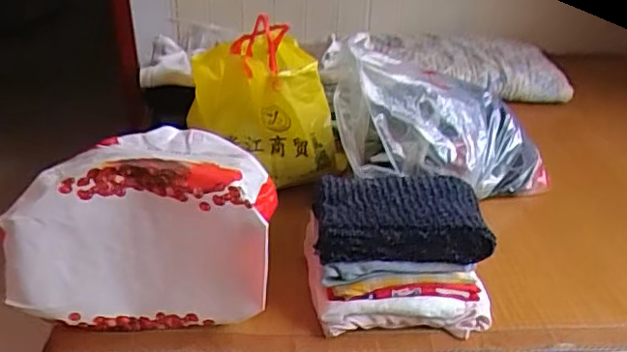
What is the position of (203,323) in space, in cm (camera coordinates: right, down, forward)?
(-17.5, 23.5, 95.4)

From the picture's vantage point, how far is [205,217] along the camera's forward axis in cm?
89.4

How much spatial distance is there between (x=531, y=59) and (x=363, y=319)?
1.191 metres

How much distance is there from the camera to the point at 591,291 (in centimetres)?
114.4

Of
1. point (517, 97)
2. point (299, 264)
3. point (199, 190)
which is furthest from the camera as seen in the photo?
point (517, 97)

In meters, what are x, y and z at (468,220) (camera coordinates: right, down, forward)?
(0.256, 0.072, 0.986)

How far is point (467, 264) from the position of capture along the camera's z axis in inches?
38.81

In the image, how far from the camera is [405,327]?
38.45 inches

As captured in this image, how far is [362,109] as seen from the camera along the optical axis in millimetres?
1171

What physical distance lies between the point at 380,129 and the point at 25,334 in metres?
1.279

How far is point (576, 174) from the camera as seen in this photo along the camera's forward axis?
1.361 meters

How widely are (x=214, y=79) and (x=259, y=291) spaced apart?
546mm

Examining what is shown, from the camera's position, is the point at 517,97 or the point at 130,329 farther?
the point at 517,97

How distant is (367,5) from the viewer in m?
2.052

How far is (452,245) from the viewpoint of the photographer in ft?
3.151

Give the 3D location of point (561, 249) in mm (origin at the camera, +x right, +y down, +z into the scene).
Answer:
(506, 149, 1222)

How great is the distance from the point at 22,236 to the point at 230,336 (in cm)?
34.5

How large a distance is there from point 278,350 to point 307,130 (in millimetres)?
513

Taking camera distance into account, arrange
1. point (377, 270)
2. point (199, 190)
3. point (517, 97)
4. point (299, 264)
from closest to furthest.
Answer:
point (199, 190) → point (377, 270) → point (299, 264) → point (517, 97)

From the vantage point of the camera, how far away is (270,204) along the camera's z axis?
1065 millimetres

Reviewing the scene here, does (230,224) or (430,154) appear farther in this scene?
(430,154)

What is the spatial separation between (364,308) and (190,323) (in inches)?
11.02

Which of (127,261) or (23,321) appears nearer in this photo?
(127,261)
